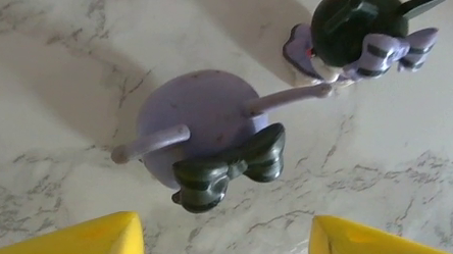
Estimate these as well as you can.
Q1. If someone named the wrong side of the dark figurine seen at [358, 35] for the purple-grey figurine seen at [206, 135] from the camera's view, which side would a correction say: right or left?
A1. Left.

Q2. Sliding a ruler held flat across the picture from its bottom edge upward, which of the purple-grey figurine seen at [206, 135] or the dark figurine seen at [358, 35] does the ruler reach first?
A2. The purple-grey figurine.

Q3. Which half of the frame is the better place to drop a tool that must not touch the dark figurine seen at [358, 35], right or left?
A3. Left.

Q4. Which of the dark figurine seen at [358, 35] or the purple-grey figurine seen at [206, 135] leaves more empty space between itself and the bottom of the image?
A4. The dark figurine.

